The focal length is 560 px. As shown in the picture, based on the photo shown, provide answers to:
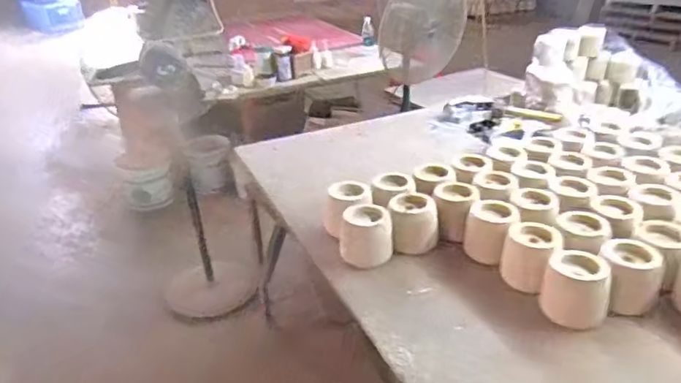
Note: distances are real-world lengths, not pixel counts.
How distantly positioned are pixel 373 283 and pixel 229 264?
103.2cm

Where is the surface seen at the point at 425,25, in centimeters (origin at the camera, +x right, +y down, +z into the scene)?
(33.4, -65.2, 218.8)

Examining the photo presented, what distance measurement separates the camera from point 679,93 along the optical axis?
2.114 m

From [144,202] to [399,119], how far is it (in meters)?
1.327

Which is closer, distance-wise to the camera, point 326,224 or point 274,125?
point 326,224

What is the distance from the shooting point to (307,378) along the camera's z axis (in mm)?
1698

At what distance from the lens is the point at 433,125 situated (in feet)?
6.654

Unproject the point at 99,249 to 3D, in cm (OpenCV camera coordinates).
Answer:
(-109.8, 26.5, 254.4)

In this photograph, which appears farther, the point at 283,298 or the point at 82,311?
the point at 82,311

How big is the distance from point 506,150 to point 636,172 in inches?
13.57

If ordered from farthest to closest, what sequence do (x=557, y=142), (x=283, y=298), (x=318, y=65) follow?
(x=318, y=65) > (x=283, y=298) > (x=557, y=142)

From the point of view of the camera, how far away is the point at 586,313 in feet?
3.717

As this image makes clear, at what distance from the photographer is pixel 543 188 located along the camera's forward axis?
4.667ft

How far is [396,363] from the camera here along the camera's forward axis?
3.656 feet

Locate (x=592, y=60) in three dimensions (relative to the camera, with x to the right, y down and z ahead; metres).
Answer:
(1.041, -0.541, 2.301)

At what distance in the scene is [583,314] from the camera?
1.134 meters

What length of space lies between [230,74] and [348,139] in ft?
2.413

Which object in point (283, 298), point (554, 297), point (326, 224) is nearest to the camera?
point (554, 297)

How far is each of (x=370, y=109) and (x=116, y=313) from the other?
57.37 inches

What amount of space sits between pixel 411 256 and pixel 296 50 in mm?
1445

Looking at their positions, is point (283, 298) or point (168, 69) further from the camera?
point (283, 298)

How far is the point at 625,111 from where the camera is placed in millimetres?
2238

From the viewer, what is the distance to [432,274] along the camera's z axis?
1.354 meters
